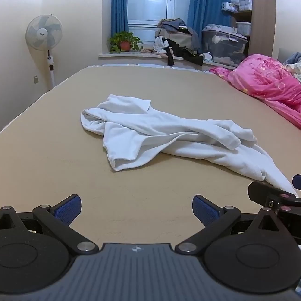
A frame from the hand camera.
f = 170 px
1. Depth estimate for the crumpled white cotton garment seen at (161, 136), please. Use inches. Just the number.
16.8
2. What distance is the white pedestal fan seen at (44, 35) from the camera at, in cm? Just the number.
130.0
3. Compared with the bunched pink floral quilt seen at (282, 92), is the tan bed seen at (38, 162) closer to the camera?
yes
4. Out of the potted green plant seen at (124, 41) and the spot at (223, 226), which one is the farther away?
potted green plant seen at (124, 41)
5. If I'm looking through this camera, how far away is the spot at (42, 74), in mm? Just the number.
1743
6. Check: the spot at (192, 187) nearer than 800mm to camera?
yes
